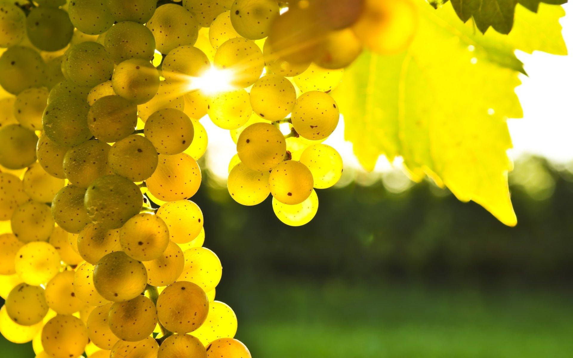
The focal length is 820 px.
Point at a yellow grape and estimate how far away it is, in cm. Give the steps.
Location: (175, 177)
Edge pixels: (149, 191), (198, 165)
Size in pixels = √((198 - 149)² + (191 - 165)²) = 55 px
Actual size ≈ 1.5 cm
Depth = focal length × actual size / size in pixels = 820 × 1.5 / 55 = 22.4 cm
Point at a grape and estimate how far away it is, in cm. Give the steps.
Location: (112, 201)
Edge pixels: (85, 205), (141, 195)
Size in pixels = √((141 - 85)² + (205 - 195)²) = 57 px
Actual size ≈ 1.4 cm
Depth = focal length × actual size / size in pixels = 820 × 1.4 / 57 = 20.1 cm
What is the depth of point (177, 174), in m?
0.221
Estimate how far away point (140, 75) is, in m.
0.210
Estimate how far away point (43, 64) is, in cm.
26.1
